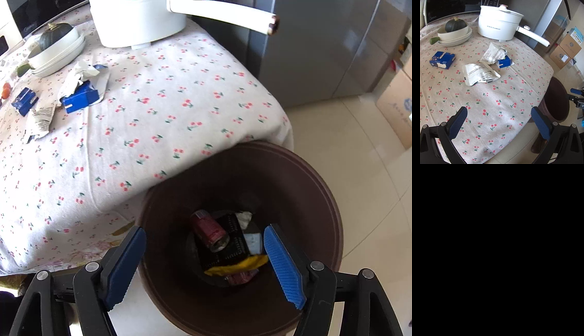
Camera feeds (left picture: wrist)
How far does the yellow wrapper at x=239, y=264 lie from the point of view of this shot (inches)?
about 12.5 in
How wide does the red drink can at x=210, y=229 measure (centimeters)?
about 4.7 cm
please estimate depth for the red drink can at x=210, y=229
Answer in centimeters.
about 33.8 cm
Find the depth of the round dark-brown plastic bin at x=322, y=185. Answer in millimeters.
about 204 mm
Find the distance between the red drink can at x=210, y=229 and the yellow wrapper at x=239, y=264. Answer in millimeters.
about 93 mm
